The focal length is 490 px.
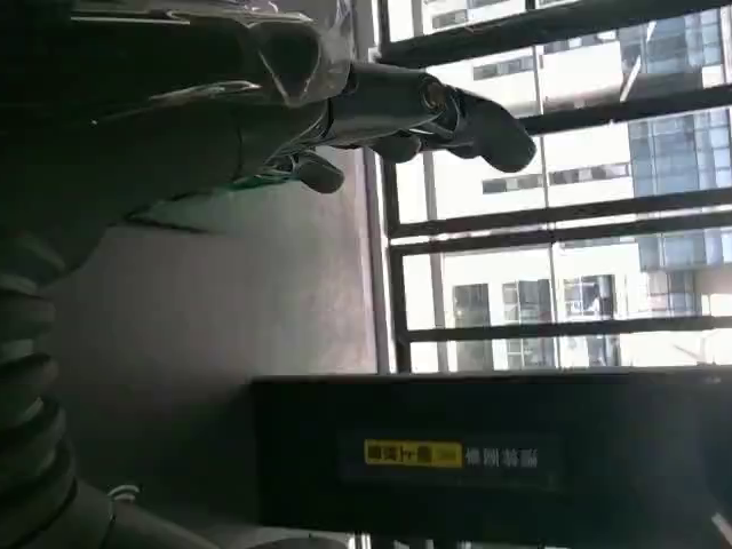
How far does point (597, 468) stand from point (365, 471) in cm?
20.8

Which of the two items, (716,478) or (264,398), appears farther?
(264,398)

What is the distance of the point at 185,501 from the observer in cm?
41.8

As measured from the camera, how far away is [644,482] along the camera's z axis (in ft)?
1.221

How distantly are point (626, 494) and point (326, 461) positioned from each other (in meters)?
0.268

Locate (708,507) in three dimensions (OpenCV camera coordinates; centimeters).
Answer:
(26.6, 18.2, 35.4)

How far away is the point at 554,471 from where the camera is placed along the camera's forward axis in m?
0.401

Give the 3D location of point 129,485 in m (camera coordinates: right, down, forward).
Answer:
(-0.170, 0.153, 0.366)

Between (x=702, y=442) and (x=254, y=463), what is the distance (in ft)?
1.339

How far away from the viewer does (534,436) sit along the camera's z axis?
16.10 inches

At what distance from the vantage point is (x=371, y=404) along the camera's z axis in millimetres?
466

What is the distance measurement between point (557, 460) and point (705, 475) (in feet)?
0.365

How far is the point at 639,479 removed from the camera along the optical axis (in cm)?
37.4

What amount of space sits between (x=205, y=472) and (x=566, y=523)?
31.6cm

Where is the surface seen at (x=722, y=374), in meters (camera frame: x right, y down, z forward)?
(0.278, 0.078, 0.356)

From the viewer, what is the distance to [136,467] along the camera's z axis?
37.4cm

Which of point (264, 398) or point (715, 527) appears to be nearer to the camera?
point (715, 527)

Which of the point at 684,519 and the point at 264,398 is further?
the point at 264,398

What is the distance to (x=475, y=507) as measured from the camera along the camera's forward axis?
0.426 meters

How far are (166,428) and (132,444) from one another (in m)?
0.036

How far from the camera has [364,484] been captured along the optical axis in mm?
463
